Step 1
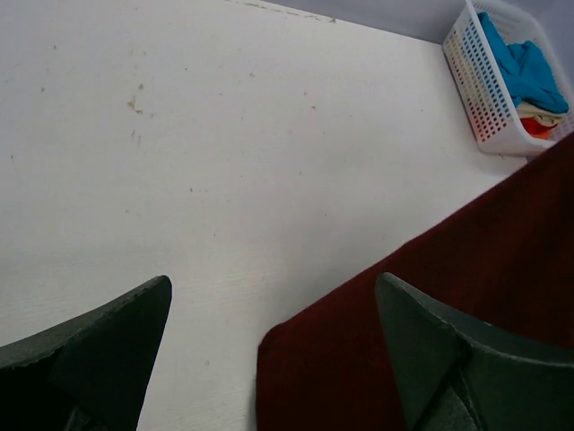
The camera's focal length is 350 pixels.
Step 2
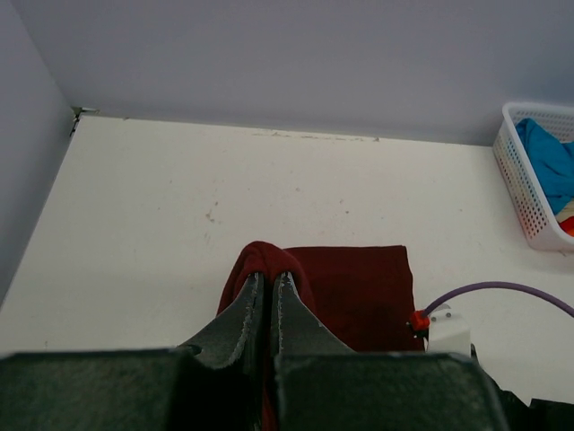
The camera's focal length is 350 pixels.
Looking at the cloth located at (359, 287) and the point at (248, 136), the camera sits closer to the cloth located at (359, 287).
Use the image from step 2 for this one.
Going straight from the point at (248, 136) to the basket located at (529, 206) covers 0.590 m.
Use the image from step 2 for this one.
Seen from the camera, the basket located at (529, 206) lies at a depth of 0.679 m.
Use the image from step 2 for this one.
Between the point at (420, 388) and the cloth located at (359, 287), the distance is 0.597 m.
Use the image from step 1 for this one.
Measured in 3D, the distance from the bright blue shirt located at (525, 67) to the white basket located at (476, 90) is 0.135 m.
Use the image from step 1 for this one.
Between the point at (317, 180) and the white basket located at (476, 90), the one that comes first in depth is the point at (317, 180).
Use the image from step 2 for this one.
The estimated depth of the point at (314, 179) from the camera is 0.726 m.
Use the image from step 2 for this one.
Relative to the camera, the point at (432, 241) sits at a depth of 0.680 m.
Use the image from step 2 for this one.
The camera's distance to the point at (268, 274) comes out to 0.140 m.
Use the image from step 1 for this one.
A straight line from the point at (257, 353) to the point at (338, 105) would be 0.405 m long.
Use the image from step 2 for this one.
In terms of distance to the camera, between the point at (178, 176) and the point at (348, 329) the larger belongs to the point at (178, 176).
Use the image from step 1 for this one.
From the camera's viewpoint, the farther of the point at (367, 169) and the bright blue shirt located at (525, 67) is the bright blue shirt located at (525, 67).
